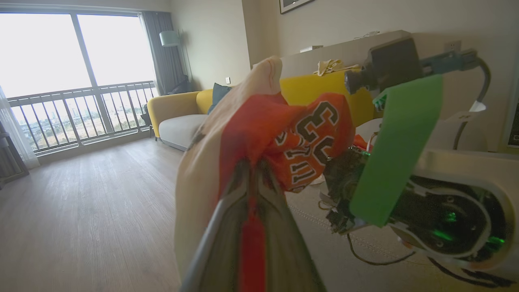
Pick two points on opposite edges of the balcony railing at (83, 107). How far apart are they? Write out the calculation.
Physical span ≈ 78.4 cm
Endpoints: (81, 88), (88, 140)
Apparent span = sqrt((88 - 81)^2 + (140 - 88)^2) = 52 px
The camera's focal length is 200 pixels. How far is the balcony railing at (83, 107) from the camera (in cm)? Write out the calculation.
Depth = focal length * physical span / apparent span = 200 * 78.4 / 52 = 301.5 cm
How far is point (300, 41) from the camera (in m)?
2.038
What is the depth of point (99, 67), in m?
2.946
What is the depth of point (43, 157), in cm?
259.7
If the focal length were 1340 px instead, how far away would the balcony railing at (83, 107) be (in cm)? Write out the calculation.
Depth = focal length * physical span / apparent span = 1340 * 78.4 / 52 = 2020.3 cm
